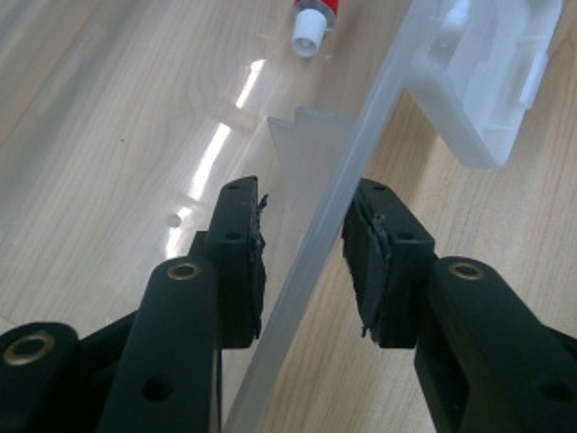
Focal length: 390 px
depth at the spot at pixel (377, 300) (centimeters): 8.4
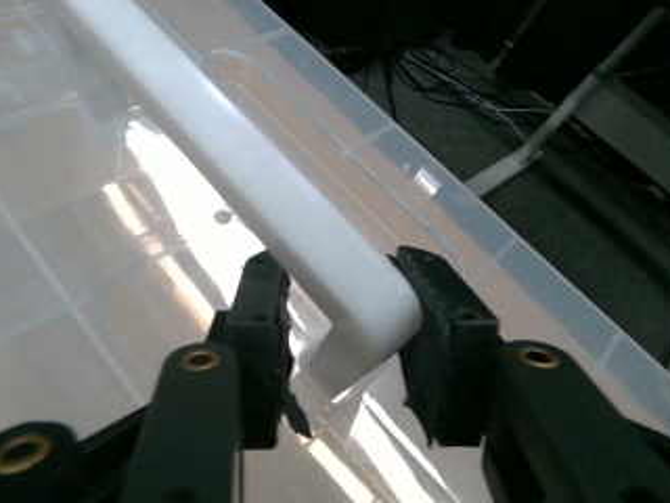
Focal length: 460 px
depth at the spot at pixel (564, 130) (centimeters): 183.8
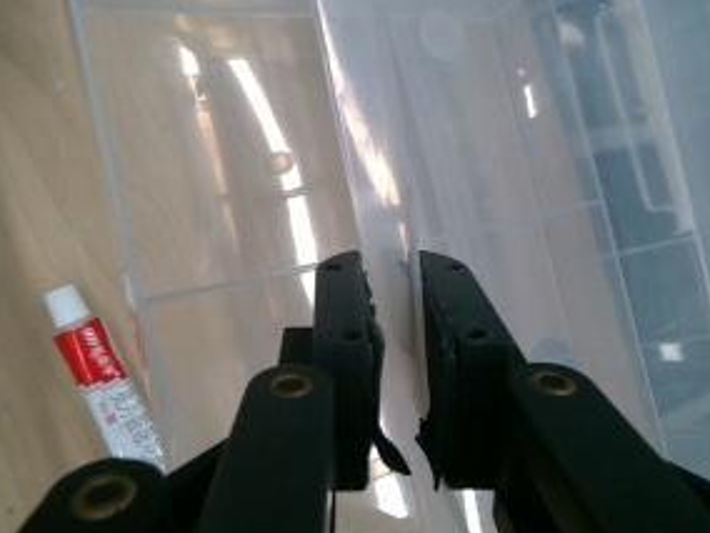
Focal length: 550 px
depth at the spot at pixel (148, 201) (centimeters): 26.6
